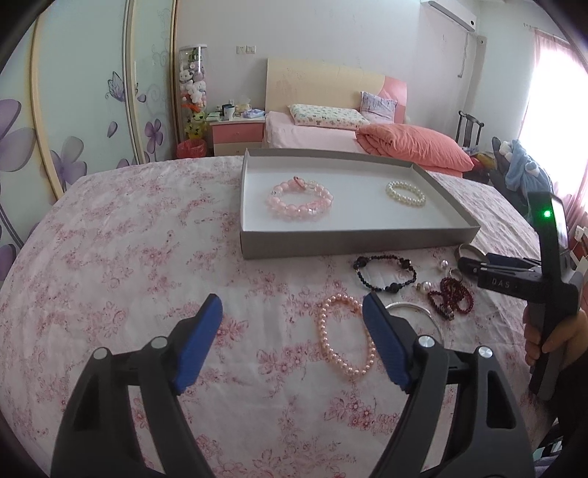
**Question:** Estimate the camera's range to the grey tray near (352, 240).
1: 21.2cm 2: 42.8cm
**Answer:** 1

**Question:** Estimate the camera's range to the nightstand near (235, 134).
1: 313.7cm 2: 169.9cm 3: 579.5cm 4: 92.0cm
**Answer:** 2

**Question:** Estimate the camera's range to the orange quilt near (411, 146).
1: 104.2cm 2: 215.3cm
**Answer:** 1

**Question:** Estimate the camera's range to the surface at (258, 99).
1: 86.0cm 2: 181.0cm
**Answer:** 2

